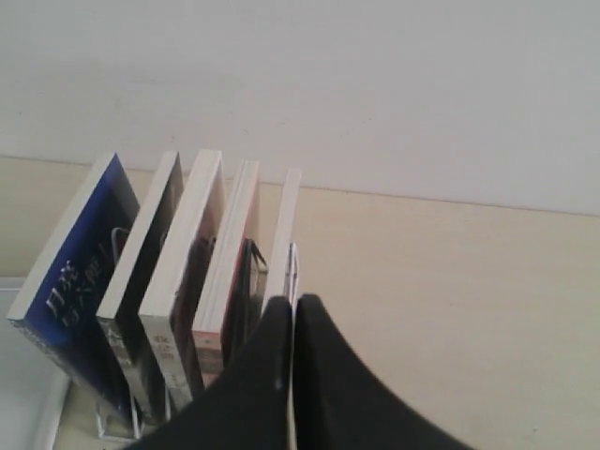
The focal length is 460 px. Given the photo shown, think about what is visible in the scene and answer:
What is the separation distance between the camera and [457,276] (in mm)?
542

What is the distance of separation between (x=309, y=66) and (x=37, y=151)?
1.340 ft

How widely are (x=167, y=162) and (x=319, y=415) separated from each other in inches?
12.42

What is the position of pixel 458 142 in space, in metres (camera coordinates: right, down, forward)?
(0.190, -0.074, 0.549)

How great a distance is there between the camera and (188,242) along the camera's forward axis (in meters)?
0.308

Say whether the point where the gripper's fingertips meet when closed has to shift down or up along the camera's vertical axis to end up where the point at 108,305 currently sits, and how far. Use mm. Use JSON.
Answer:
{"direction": "down", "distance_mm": 27}

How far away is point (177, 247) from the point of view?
0.304 meters

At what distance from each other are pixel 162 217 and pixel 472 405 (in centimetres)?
33.7

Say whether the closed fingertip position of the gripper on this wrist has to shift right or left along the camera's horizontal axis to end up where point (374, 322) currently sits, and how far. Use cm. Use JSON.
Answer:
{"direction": "right", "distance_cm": 8.3}

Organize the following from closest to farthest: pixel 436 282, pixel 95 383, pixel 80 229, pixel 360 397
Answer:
pixel 360 397, pixel 80 229, pixel 95 383, pixel 436 282

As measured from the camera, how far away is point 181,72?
521 mm

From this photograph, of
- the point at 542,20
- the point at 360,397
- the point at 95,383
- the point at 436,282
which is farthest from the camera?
the point at 436,282

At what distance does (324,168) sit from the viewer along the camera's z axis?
0.605 metres

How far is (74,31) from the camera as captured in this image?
498mm

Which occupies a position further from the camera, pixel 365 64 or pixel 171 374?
pixel 365 64

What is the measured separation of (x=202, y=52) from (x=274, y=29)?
8.6cm

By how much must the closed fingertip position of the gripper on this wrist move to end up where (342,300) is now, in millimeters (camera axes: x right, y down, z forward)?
(50, 74, 397)

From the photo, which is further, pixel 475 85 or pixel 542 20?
pixel 475 85

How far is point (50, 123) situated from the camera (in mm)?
603

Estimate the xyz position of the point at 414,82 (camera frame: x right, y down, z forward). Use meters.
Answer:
(0.124, -0.132, 0.496)

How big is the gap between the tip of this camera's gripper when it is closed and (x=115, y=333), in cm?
20.3

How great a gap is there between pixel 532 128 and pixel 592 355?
0.812 ft

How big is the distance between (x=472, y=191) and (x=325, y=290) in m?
0.241

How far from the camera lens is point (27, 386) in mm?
445

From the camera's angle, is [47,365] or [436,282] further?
[436,282]

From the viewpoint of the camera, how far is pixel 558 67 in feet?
1.526

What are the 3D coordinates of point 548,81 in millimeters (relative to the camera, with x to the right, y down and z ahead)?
(256, -128, 477)
